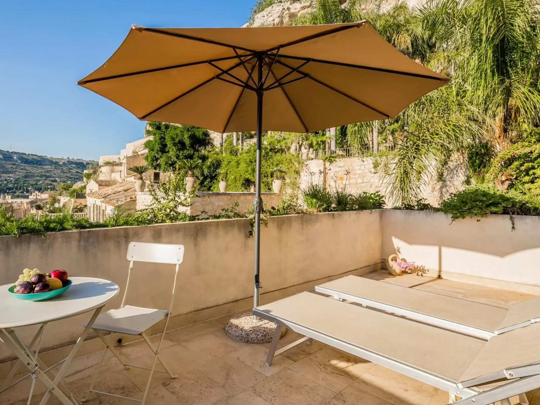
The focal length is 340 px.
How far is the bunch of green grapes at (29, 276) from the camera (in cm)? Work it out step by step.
Edges: (16, 281), (46, 278)
Actual span ≈ 17.1 cm
Apparent span = √((46 - 16)² + (281 - 278)²) = 30 px
Depth = focal length × actual span / apparent span = 340 × 17.1 / 30 = 193.8 cm
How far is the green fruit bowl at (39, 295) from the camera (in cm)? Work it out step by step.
Edges: (7, 290), (72, 283)
Actual span ≈ 34.3 cm
Apparent span = √((72 - 7)² + (290 - 283)²) = 65 px
Depth = focal length × actual span / apparent span = 340 × 34.3 / 65 = 179.4 cm
